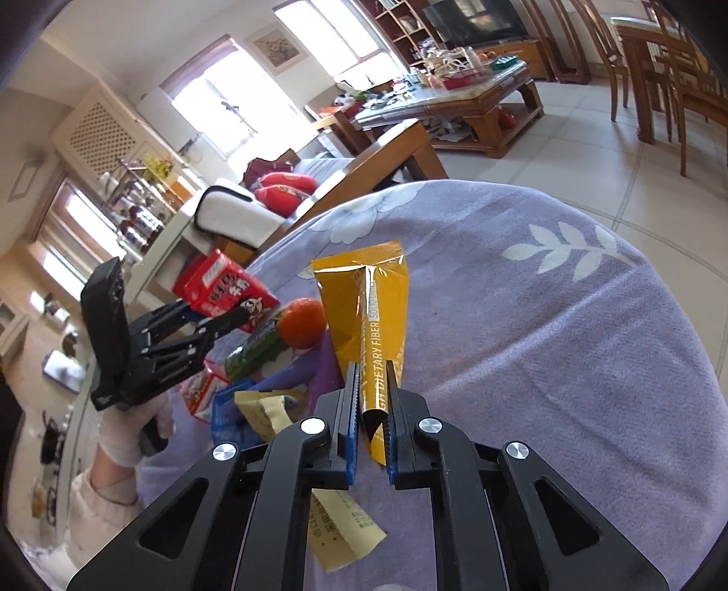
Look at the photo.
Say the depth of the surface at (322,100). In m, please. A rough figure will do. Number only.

2.73

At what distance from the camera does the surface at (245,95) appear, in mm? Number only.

2407

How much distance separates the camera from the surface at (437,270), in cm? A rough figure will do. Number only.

18

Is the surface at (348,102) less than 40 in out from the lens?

no

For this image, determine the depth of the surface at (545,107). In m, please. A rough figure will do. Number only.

1.40

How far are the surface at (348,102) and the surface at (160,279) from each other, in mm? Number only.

2657

